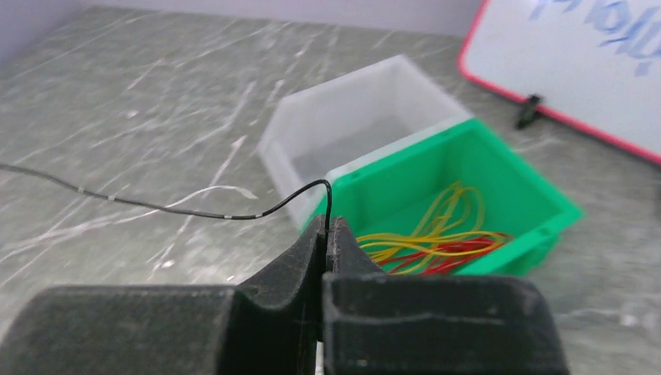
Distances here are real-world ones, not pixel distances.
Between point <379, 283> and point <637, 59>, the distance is 43.2 centimetres.
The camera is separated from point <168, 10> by 69.7 centimetres.
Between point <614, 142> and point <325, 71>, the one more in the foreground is point <614, 142>.
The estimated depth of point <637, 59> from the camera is 32.9 centimetres.
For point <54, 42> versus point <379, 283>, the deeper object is point <54, 42>.
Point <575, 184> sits 35.5 centimetres from the camera.
